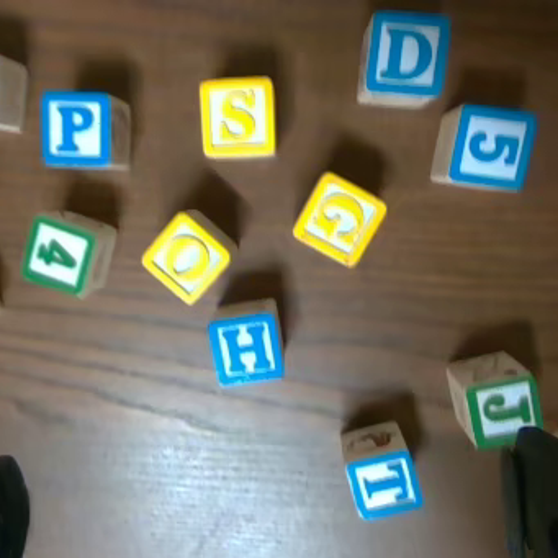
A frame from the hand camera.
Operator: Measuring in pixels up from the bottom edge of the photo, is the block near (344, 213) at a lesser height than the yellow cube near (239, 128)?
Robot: Yes
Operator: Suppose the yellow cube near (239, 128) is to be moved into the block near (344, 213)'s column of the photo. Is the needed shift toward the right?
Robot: Yes
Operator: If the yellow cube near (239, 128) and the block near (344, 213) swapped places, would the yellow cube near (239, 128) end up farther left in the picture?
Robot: No
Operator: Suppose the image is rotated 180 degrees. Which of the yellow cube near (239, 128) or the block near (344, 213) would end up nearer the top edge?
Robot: The block
